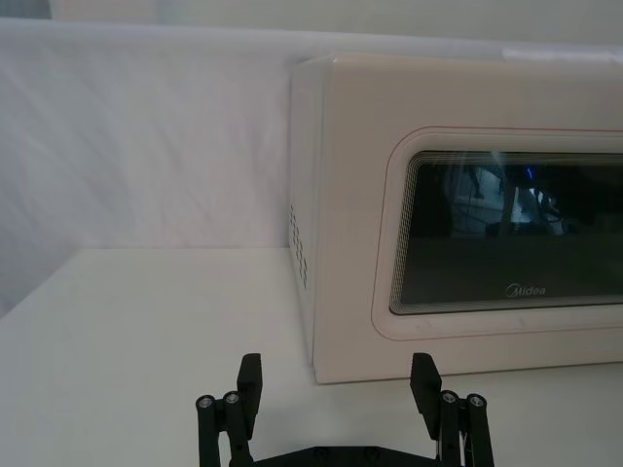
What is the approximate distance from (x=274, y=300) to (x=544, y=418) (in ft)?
0.899

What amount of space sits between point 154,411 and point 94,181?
0.359 m

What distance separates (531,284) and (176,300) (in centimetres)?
35.3

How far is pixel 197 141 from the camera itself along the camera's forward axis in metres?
0.513

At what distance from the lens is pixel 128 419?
27.6cm

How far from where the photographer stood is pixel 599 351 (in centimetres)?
33.1

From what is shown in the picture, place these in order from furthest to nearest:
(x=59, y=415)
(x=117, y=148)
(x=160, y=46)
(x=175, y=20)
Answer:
1. (x=175, y=20)
2. (x=117, y=148)
3. (x=160, y=46)
4. (x=59, y=415)

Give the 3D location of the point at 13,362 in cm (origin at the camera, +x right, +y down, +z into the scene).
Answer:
(-26.0, 11.1, 33.0)

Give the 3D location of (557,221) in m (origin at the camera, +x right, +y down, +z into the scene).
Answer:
(0.179, -0.009, 0.283)

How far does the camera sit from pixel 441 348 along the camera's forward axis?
0.304 m

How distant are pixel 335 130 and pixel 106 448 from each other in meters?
0.255

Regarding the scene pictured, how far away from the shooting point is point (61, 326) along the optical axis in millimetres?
380

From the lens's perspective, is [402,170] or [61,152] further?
[61,152]

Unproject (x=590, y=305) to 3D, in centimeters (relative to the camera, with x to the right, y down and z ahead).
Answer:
(22.9, 6.0, 31.8)

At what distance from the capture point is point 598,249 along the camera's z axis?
29.8 centimetres

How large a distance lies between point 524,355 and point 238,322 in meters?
0.264

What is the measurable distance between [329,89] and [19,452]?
303 mm

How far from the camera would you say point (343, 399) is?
0.988 feet

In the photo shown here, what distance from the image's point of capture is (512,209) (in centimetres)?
27.4

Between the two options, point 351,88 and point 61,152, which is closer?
point 351,88

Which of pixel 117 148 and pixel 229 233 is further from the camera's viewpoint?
pixel 229 233

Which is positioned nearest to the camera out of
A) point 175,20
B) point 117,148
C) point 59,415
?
point 59,415

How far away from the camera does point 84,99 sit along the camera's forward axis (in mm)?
478
